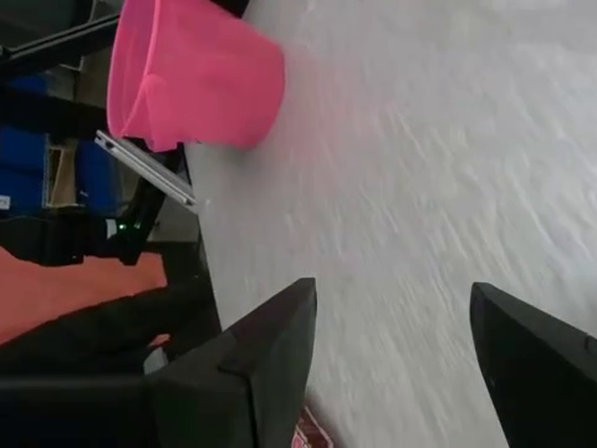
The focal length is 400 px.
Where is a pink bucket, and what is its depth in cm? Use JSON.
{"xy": [197, 75], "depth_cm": 30.6}
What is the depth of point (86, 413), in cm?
3.5
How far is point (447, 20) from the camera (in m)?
0.236
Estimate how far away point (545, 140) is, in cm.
18.6
